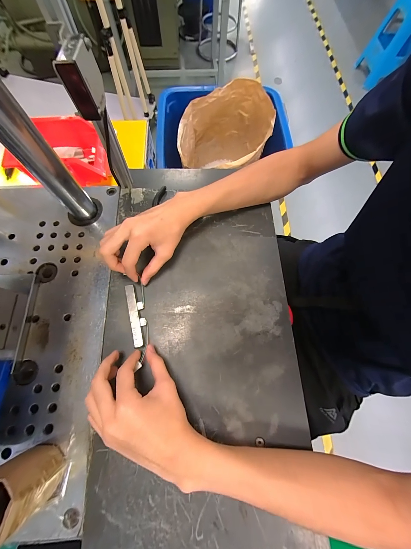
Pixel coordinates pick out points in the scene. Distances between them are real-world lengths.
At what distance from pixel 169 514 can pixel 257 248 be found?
1.288 ft

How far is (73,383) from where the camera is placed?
0.980 feet

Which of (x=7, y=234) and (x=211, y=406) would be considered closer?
(x=211, y=406)

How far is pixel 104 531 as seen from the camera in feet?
0.81

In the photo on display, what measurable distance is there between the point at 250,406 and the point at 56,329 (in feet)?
1.03

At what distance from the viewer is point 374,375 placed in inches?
15.34

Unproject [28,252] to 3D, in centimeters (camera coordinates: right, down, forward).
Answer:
(-31.1, -3.9, 36.6)

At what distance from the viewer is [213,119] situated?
834mm

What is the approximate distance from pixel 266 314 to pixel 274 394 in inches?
4.59

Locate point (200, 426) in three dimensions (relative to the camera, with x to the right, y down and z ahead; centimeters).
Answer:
(-0.7, 21.3, 29.1)

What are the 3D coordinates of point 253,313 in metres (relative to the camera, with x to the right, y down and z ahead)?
(0.079, 0.064, 0.344)

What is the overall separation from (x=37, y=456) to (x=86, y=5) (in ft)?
8.42

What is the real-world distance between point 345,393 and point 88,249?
584 mm

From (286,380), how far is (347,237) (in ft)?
1.02

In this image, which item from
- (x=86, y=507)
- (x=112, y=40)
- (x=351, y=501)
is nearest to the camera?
(x=351, y=501)

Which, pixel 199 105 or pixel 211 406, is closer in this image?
pixel 211 406

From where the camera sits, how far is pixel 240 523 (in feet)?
0.85

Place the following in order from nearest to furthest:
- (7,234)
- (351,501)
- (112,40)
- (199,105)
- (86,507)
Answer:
(351,501), (86,507), (7,234), (199,105), (112,40)

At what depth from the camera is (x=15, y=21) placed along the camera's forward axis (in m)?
1.51

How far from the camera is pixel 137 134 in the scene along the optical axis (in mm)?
597

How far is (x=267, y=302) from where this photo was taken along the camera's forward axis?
1.150 feet

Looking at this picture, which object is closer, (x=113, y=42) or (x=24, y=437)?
(x=24, y=437)

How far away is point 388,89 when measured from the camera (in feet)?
0.81
